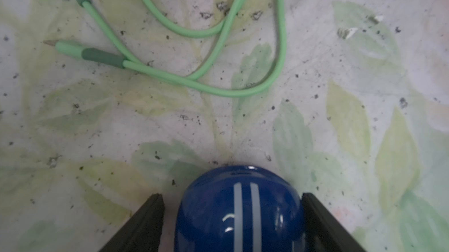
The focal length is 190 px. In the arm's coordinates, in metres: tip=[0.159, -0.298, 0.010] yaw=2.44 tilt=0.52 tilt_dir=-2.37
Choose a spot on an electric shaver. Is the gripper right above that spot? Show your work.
Electric shaver: pixel (238, 222)
Spot straight below the gripper: (234, 206)
Offset right in the image ≈ 0.000 m
Offset up in the image ≈ 0.004 m
Image right, in the arm's axes = (cos(yaw), sin(yaw)) = (cos(2.44), sin(2.44)) = (-0.764, 0.645)
Image up, in the arm's axes = (-sin(yaw), cos(yaw)) = (-0.645, -0.764)
Move = offset right × image right + offset up × image up = 0.000 × (-0.764, 0.645) + 0.004 × (-0.645, -0.764) = (-0.003, -0.003) m
New position = tip + move = (0.159, -0.298) + (-0.003, -0.003) = (0.156, -0.301) m
Distance to move = √((-0.003)² + (-0.003)²) = 0.004 m
Lined up (within 0.02 m)? 0.004 < 0.02, so yes
